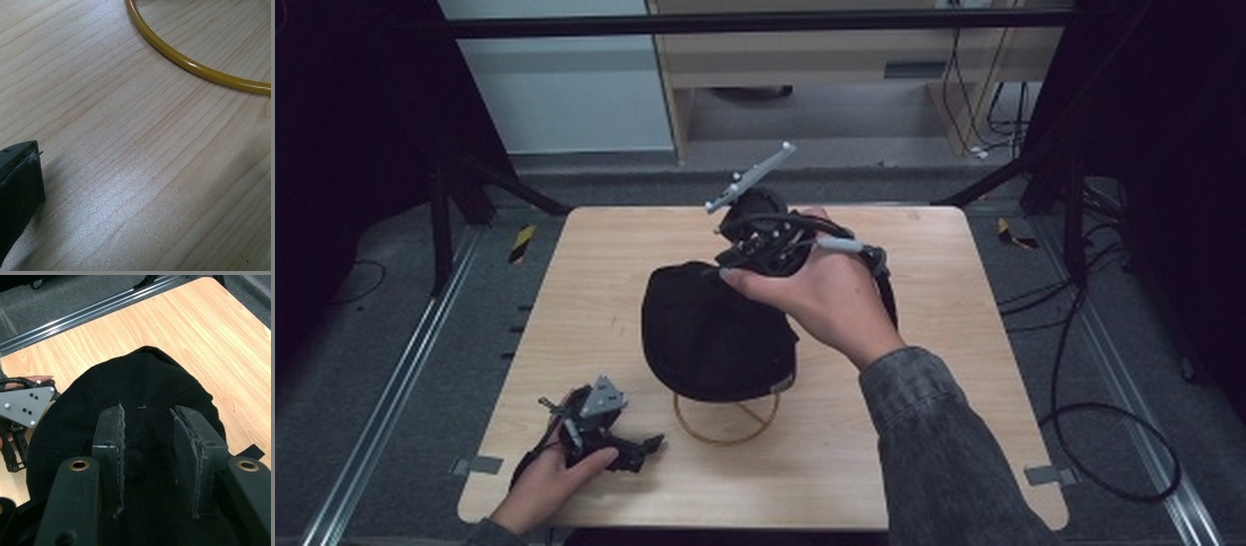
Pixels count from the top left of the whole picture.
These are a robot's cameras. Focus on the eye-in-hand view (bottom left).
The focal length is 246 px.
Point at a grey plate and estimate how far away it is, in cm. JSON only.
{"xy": [15, 407], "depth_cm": 28.3}
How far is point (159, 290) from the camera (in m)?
1.436
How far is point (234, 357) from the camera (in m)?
0.475
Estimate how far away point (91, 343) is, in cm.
49.8
